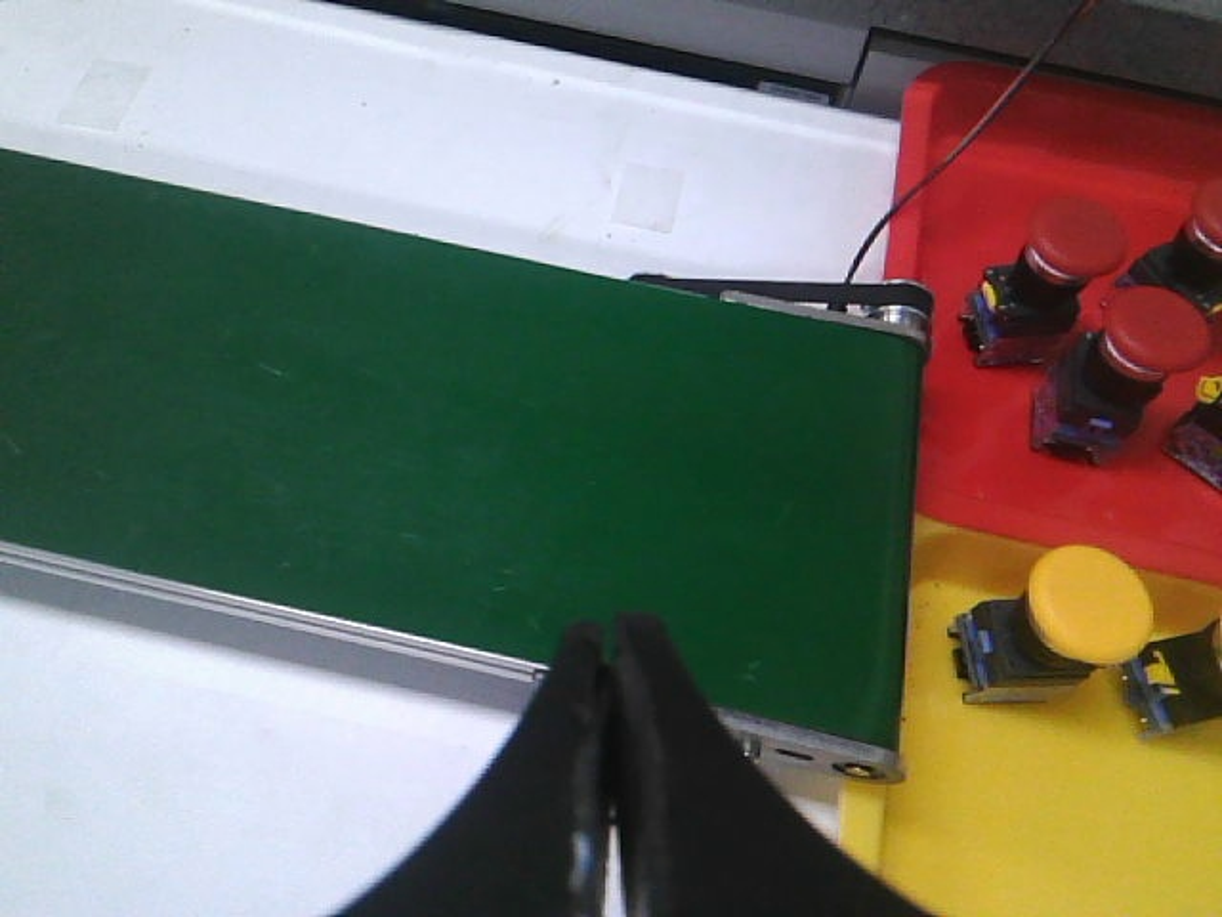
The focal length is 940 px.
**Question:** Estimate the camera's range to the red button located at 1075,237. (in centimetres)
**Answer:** 36.2

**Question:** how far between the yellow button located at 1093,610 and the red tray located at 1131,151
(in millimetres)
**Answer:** 285

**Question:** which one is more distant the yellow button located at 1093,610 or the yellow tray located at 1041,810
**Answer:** yellow tray

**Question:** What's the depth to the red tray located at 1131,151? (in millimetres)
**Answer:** 469

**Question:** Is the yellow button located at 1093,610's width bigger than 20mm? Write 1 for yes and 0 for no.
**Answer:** 1

